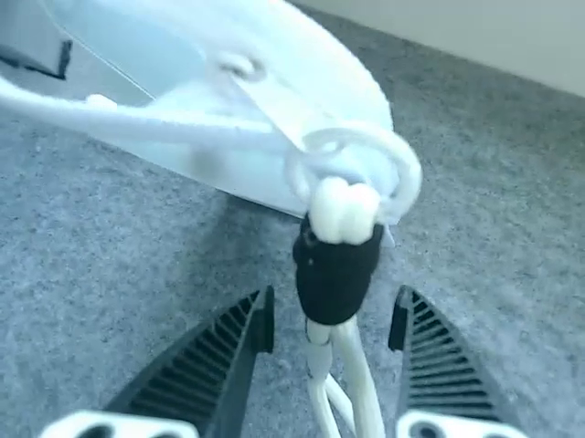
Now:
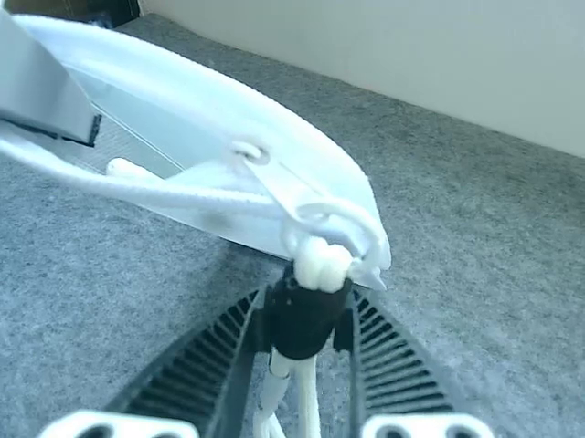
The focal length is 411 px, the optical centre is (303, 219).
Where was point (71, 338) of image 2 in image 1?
[64, 295]
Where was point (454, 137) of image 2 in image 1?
[470, 81]
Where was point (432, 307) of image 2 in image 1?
[442, 264]
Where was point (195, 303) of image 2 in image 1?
[192, 260]
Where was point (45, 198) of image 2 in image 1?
[31, 148]
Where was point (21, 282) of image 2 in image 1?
[9, 238]
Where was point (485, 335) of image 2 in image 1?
[498, 294]
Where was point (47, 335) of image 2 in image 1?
[39, 292]
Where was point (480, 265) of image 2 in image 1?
[494, 220]
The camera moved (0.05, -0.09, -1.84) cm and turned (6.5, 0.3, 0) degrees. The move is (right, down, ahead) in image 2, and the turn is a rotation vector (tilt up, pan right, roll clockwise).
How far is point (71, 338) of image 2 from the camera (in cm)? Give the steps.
Same point in image 1: (64, 295)
Lens distortion: small
Without the rotation = (64, 295) rotated by (-6.5, -0.3, 0) degrees = (54, 345)
Parallax in x = 54 − 71 = -17 px
Pixels from centre = 54 − 303 = -249 px
Depth = (focal length × move right − pixels from centre × move ahead) / parallax = (411 × 0.05 − (-249) × (-1.84)) / (-17) = (20.55 − 458.16) / (-17) = -437.61 / (-17) = 25.7 cm
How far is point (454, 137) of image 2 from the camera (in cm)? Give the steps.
Same point in image 1: (470, 81)
Lens distortion: small
Without the rotation = (470, 81) rotated by (-6.5, -0.3, 0) degrees = (462, 131)
Parallax in x = 462 − 454 = 8 px, too small to triangulate
Estimated depth ≈ 41.3 cm
